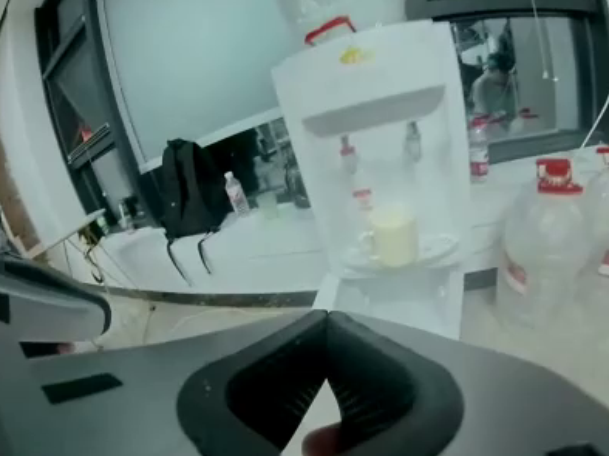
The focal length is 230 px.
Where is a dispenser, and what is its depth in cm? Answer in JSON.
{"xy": [381, 135], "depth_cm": 40.6}
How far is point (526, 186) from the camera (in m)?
0.546
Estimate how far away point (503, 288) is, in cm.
62.4
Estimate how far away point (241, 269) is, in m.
0.950
